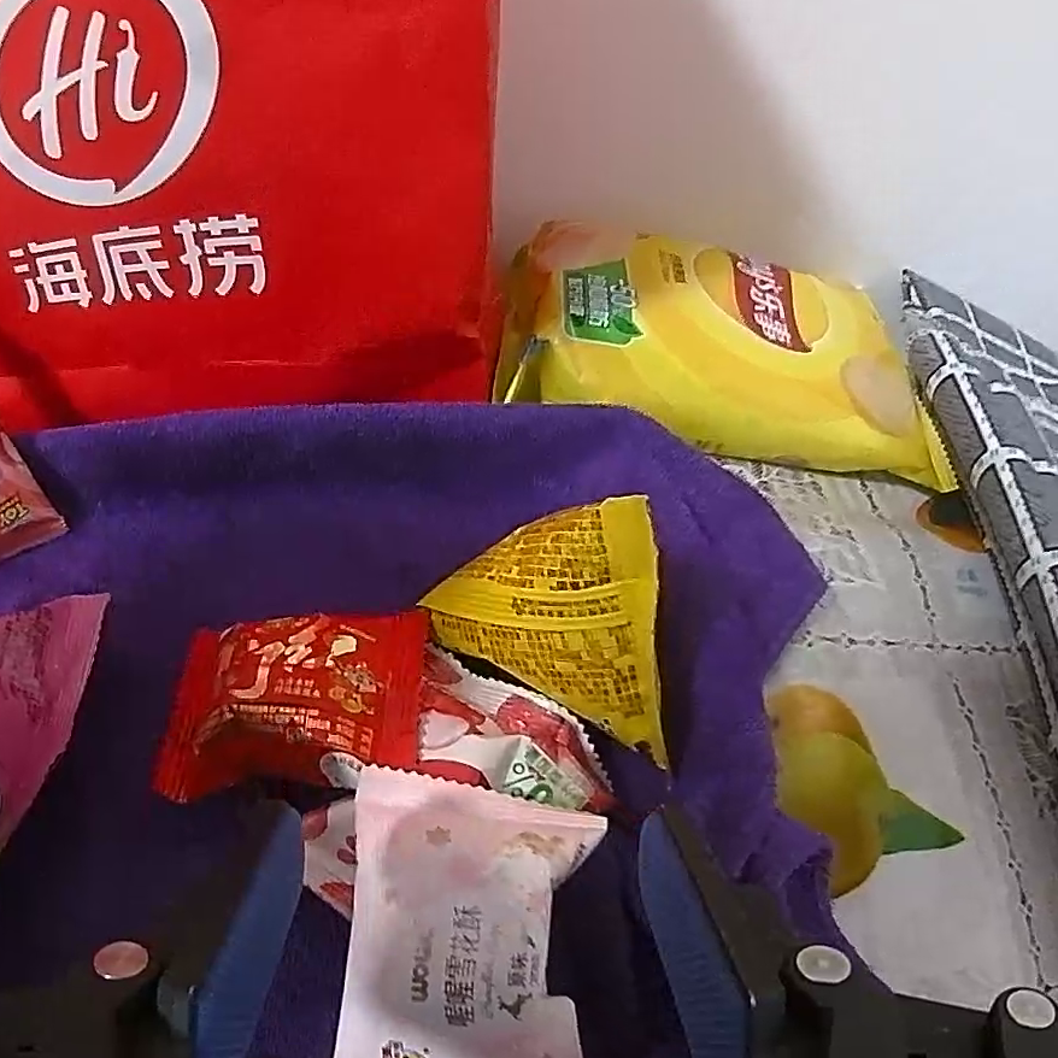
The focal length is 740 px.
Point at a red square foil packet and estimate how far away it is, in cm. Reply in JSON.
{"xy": [306, 700], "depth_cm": 16.5}
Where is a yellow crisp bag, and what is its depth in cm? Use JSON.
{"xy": [560, 601], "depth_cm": 15.9}
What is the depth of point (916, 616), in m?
0.22
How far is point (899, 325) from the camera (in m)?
0.32
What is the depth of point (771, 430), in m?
0.24
